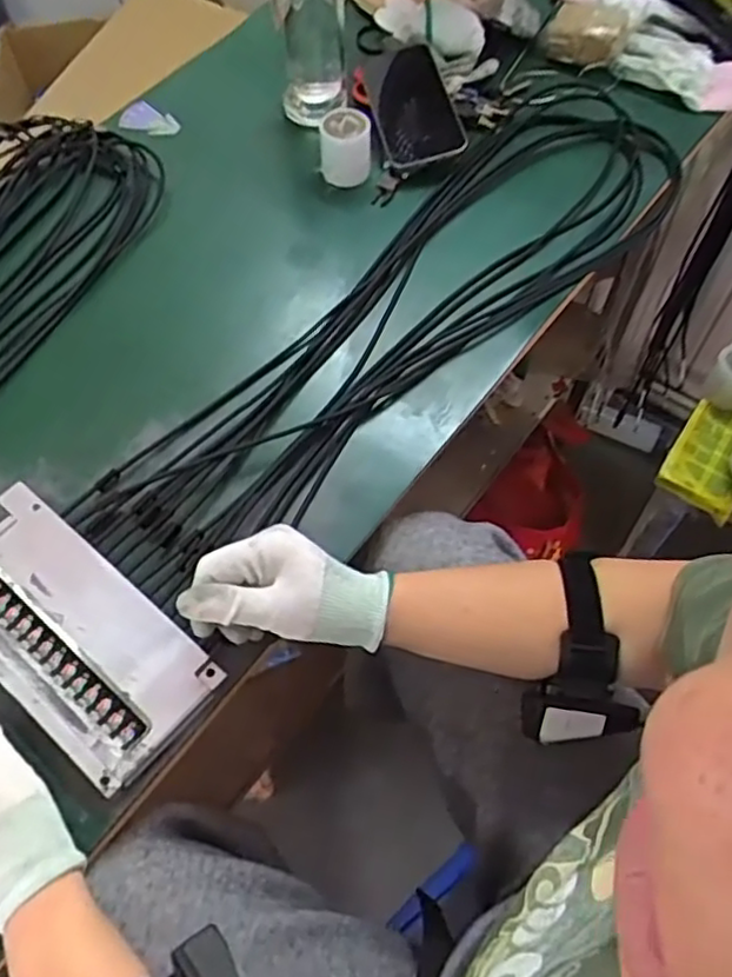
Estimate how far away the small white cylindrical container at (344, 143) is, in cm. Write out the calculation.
Endpoints: (344, 107), (346, 189)
Actual size ≈ 8.0 cm
Size in pixels = √((346 − 344)² + (189 − 107)²) = 82 px
Focal length ≈ 770 px
Depth = focal length × actual size / size in pixels = 770 × 8.0 / 82 = 75.1 cm
